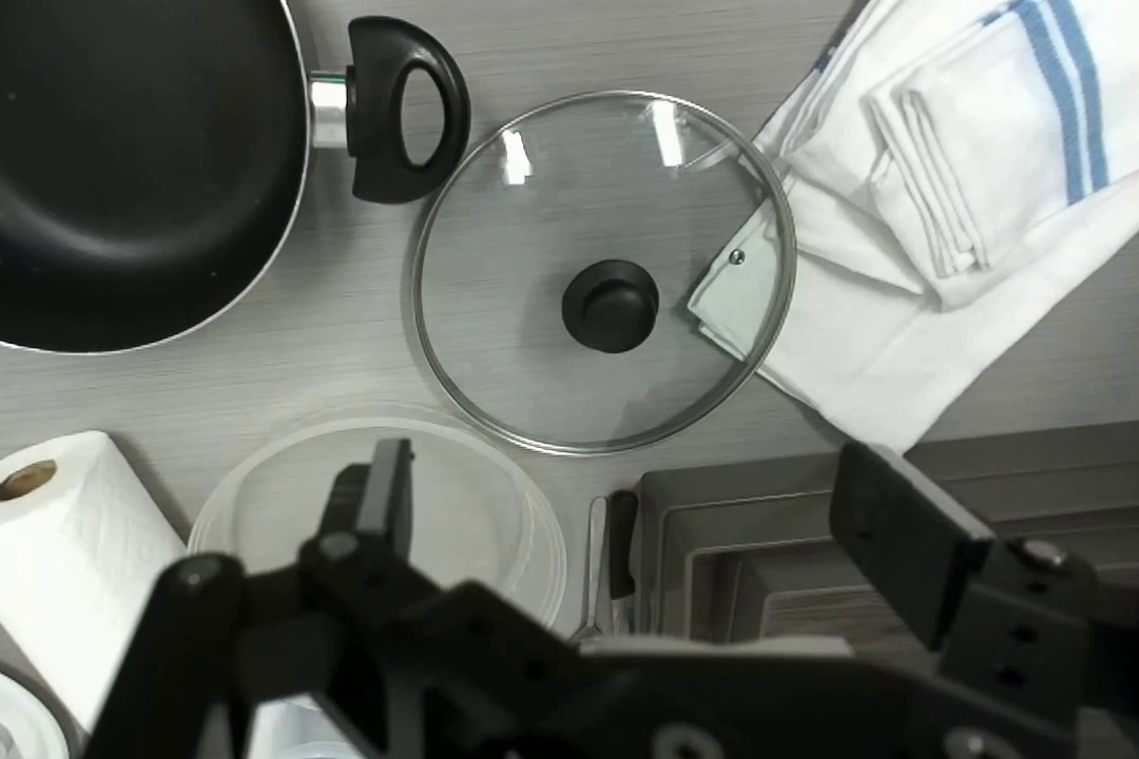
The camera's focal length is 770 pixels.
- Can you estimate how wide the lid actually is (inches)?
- About 9.8 inches, judging by the image.
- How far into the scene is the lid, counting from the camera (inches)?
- The lid sits about 18.1 inches away.
